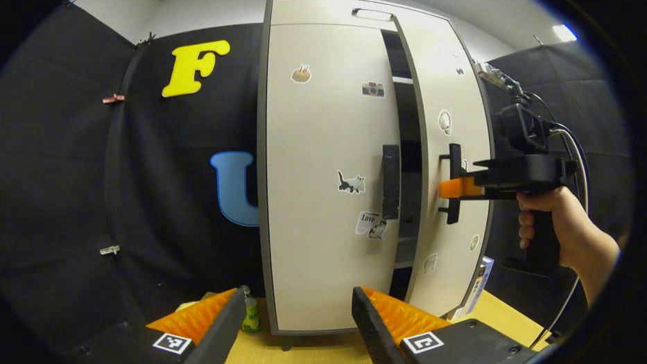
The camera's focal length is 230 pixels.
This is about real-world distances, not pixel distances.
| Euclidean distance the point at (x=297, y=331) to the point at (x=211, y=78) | 102.6 centimetres. |
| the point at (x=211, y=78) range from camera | 72.1 centimetres. |
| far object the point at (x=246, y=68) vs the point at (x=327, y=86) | The point at (x=246, y=68). |
